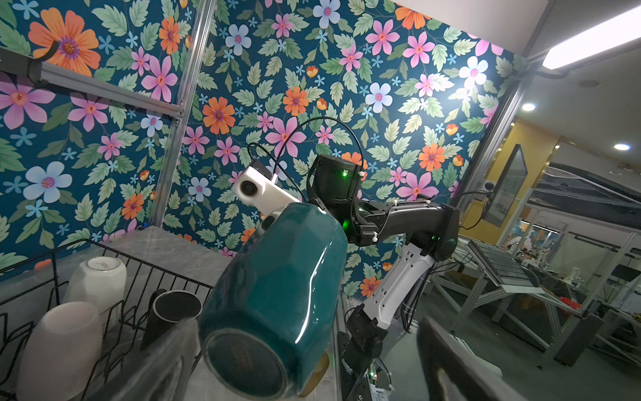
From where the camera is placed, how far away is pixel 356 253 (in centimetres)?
83.8

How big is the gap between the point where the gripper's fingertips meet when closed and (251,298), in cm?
2.7

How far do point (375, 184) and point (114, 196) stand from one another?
0.823m

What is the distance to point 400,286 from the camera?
504mm

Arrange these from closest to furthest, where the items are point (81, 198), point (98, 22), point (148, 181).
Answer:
point (98, 22), point (81, 198), point (148, 181)

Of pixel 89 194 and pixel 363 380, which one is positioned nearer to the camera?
pixel 363 380

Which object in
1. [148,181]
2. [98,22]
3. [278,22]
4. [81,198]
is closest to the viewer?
[98,22]

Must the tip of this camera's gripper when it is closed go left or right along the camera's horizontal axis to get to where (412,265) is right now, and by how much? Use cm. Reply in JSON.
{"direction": "right", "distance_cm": 23.5}

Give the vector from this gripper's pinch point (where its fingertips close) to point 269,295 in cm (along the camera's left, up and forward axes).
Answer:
(1.6, 1.3, 0.3)

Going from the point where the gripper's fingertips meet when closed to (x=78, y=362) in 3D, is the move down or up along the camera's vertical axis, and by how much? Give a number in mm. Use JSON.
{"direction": "down", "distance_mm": 149}

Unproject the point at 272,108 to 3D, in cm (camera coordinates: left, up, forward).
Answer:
(12.3, 30.4, 77.3)

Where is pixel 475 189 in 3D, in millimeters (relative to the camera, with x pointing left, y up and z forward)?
(-563, 41, 749)

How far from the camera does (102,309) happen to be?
1.253ft

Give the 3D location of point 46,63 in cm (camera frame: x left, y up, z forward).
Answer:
(47.6, 24.0, 40.8)

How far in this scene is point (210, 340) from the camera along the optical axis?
9.4 centimetres

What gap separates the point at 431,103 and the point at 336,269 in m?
0.790

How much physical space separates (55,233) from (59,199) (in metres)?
0.081

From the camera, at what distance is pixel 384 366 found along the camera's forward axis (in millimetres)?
572

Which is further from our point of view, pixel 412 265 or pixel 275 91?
pixel 275 91

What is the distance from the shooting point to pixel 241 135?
0.797 meters

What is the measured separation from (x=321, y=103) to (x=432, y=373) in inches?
30.39

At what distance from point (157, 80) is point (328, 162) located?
0.637 metres

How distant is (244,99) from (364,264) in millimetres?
703

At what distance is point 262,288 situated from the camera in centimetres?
9.9

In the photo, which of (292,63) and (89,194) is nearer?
(89,194)

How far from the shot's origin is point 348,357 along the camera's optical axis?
0.560 meters

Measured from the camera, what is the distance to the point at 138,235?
2.396 ft
